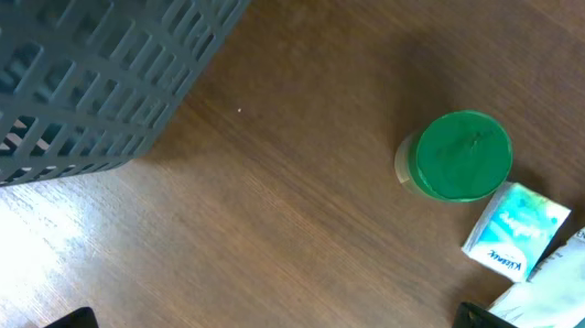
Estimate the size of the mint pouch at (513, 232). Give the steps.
Physical size ~ 7.4 cm
Opposite edges: (492, 269), (537, 194)
Apparent size = sqrt((537 - 492)**2 + (269 - 194)**2) = 87 px
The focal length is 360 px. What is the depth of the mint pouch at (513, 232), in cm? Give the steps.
Distance = focal length * physical size / apparent size = 360 * 7.4 / 87 = 30.6 cm
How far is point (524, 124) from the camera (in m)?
0.326
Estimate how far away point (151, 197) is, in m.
0.378
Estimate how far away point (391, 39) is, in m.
0.339
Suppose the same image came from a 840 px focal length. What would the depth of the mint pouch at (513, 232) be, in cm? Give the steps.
Distance = focal length * physical size / apparent size = 840 * 7.4 / 87 = 71.4 cm
